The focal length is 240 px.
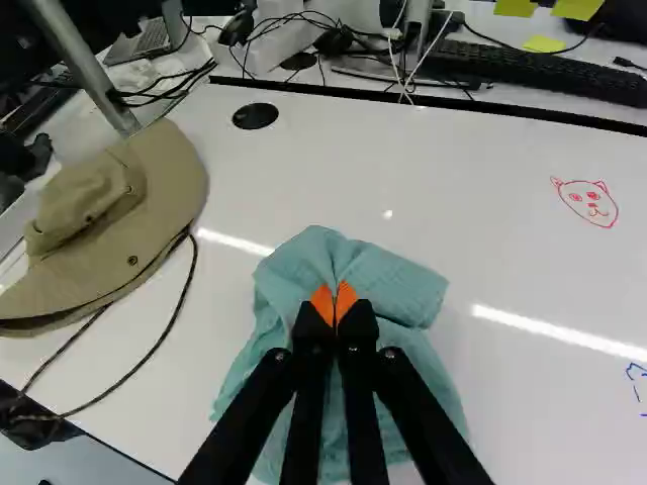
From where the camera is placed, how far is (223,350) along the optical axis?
9.50 inches

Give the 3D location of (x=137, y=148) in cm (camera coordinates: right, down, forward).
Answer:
(-27.6, -14.8, 33.7)

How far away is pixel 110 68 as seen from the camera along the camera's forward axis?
2.302 ft

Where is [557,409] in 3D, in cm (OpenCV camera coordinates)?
(19.6, 13.8, 20.4)

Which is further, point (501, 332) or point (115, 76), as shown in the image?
point (115, 76)

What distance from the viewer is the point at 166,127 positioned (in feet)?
1.188

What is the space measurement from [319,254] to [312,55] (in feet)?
1.905

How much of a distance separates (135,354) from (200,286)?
0.289 feet

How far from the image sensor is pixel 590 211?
31.1 cm

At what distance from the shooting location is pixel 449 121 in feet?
1.382

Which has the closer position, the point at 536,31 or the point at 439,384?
the point at 439,384

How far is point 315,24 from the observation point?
55.1cm

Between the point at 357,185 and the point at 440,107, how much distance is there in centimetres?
27.2

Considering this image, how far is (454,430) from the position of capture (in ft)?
0.292

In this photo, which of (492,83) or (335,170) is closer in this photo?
(335,170)

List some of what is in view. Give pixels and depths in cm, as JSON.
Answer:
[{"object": "red face drawing", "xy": [586, 202], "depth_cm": 31.9}, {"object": "tan hat", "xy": [132, 202], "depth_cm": 30.8}, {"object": "white table", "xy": [334, 151], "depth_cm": 39.2}, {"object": "keyboard", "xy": [535, 71], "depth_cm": 43.8}, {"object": "crumpled towel", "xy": [395, 282], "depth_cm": 19.5}]

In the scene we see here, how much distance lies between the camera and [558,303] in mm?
252

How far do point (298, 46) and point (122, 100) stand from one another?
402mm
